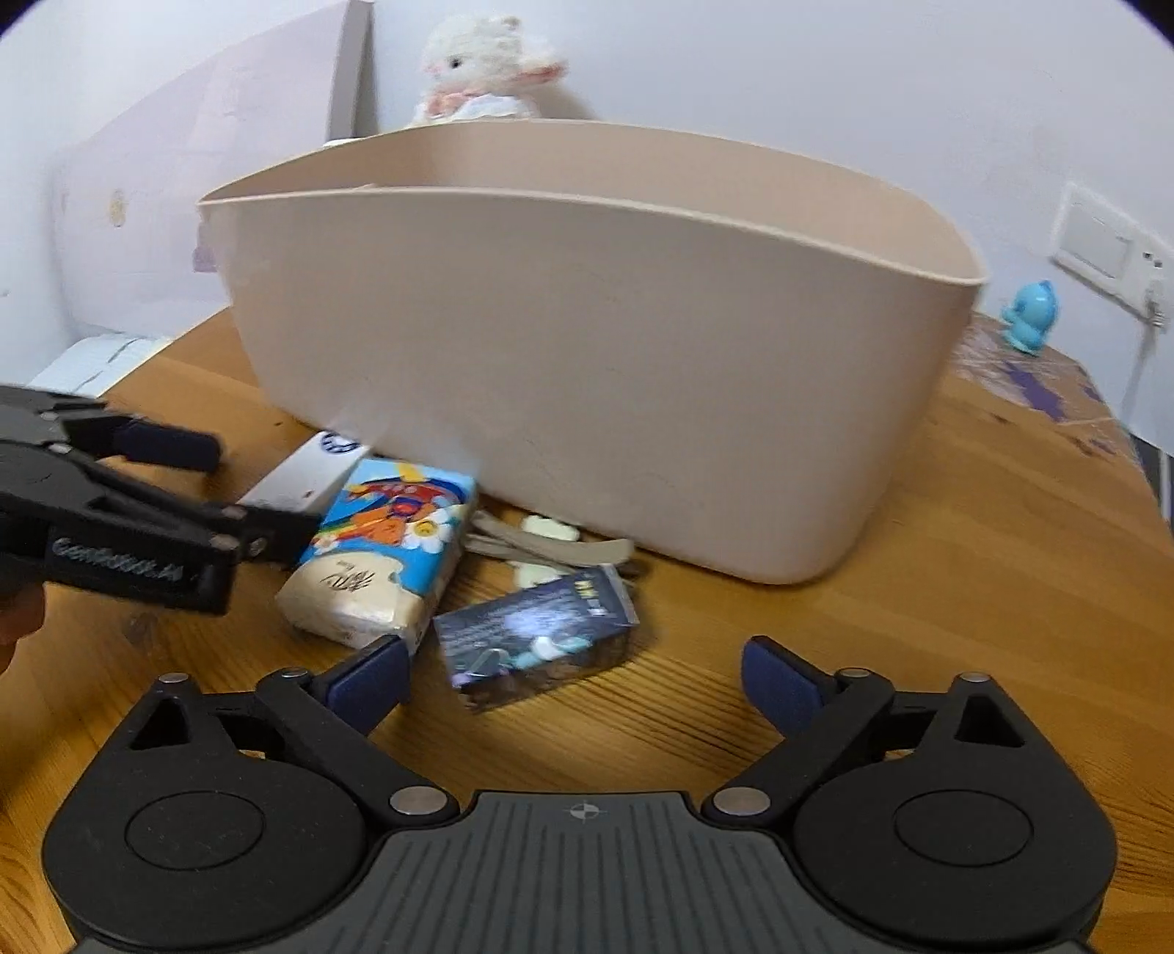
the small dark box real width - 2.8 centimeters.
the small dark box measured length - 5.1 centimeters.
camera depth of the beige bin - 11.7 centimeters.
